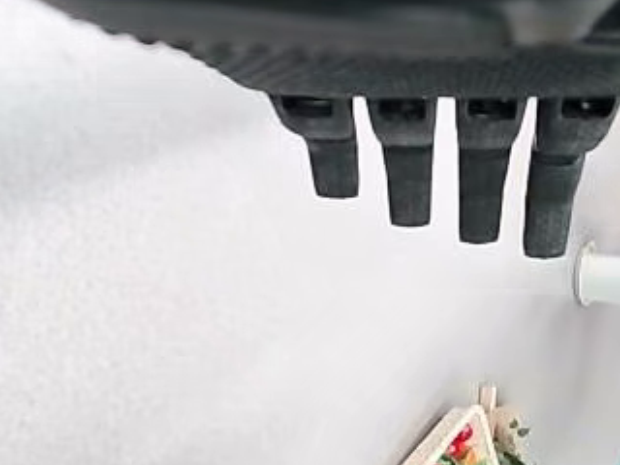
how about the spot at (49, 250), is it farther than 32 centimetres from the camera
Format: JSON
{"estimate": true}
Which lies at the greater depth: the spot at (483, 72) or the spot at (239, 274)? Format: JSON
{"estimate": "spot at (239, 274)"}
Would the spot at (504, 442) be farther from the viewpoint than the spot at (452, 62)? Format: JSON
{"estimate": true}
depth of the spot at (266, 146)
Use cm. Roughly is fine. Format: JSON
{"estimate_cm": 97}
Tell me how far it is between the spot at (504, 442) and the spot at (49, 250). Use cm. Roughly is fine. Format: JSON
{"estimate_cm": 128}
Distance, the spot at (452, 62) to the spot at (239, 274)? Use cm. Roughly is fine. Format: JSON
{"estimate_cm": 87}
the depth at the spot at (326, 262)? Use cm. Roughly is fine. Format: JSON
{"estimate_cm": 108}
